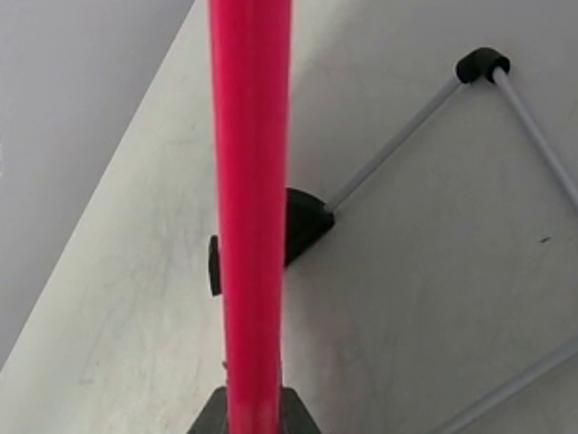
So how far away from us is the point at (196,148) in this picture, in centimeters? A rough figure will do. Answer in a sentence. That's 57cm.
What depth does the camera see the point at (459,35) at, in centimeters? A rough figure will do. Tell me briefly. Roughly 36cm.
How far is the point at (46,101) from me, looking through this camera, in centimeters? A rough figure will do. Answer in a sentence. It's roughly 78cm from the lens.
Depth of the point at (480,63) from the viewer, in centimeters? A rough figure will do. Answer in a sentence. The point at (480,63) sits about 32cm away.
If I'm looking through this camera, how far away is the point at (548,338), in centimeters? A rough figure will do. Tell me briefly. Close to 23cm.
